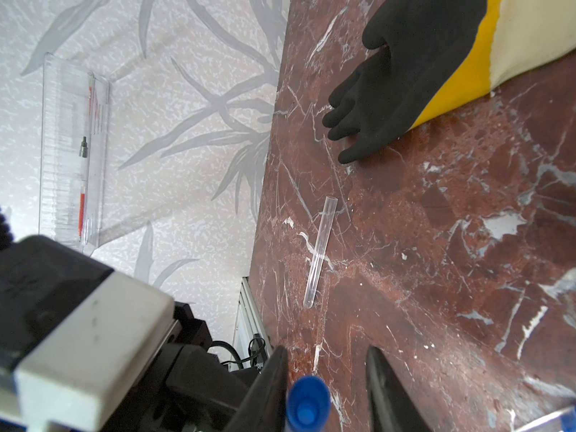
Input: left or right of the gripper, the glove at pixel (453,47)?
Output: Right.
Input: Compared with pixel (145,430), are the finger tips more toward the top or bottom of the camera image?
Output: Top.
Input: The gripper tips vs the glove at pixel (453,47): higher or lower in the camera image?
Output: Lower.
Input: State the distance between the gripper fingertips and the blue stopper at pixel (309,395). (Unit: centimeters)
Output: Approximately 1.4 cm.
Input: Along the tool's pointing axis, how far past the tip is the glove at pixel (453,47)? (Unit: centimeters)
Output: Approximately 12.8 cm.
